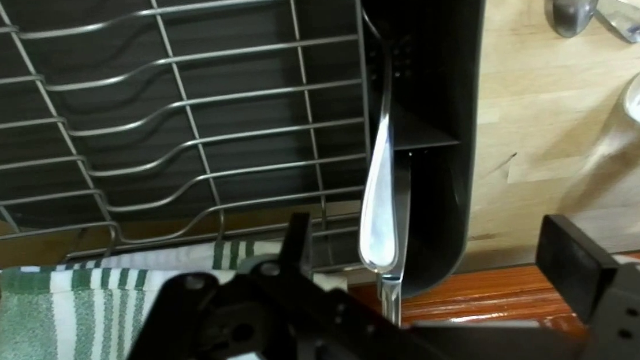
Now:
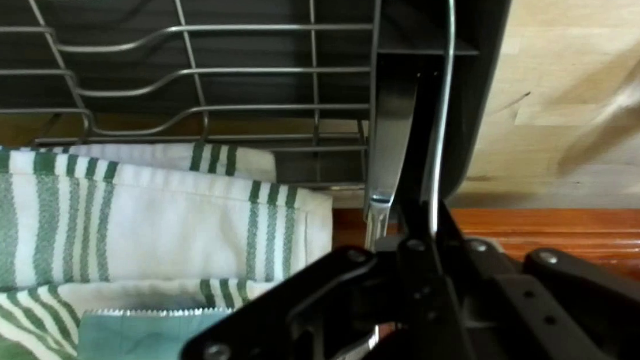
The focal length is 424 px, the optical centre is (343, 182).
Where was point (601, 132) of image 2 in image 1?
[590, 180]
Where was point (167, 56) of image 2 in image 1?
[183, 165]
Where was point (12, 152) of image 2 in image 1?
[52, 273]
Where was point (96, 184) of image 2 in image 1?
[128, 293]
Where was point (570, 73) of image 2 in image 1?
[550, 131]
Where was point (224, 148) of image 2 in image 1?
[243, 244]
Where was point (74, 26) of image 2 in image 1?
[102, 151]
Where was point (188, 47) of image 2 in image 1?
[203, 156]
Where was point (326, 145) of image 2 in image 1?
[334, 228]
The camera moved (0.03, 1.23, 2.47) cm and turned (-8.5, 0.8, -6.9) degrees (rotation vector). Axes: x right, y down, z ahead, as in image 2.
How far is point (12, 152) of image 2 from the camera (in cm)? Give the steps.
In image 1: (52, 273)
Lens distortion: small
With the camera's turn undone = (52, 273) rotated by (8.5, -0.8, 6.9) degrees = (42, 174)
Shift in x = 42 - 12 = 30 px
Pixels from centre = 42 - 343 = -301 px
Depth = (focal length * move right - pixels from centre * move ahead) / shift = (424 * 0.03 - (-301) * 2.47) / 30 = (12.72 - (-743.47)) / 30 = 756.19 / 30 = 25.2 cm
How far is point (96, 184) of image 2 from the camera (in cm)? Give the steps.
In image 1: (128, 293)
Lens distortion: small
With the camera's turn undone = (128, 293) rotated by (8.5, -0.8, 6.9) degrees = (118, 202)
Shift in x = 118 - 96 = 22 px
Pixels from centre = 118 - 343 = -225 px
Depth = (focal length * move right - pixels from centre * move ahead) / shift = (424 * 0.03 - (-225) * 2.47) / 22 = (12.72 - (-555.75)) / 22 = 568.47 / 22 = 25.8 cm
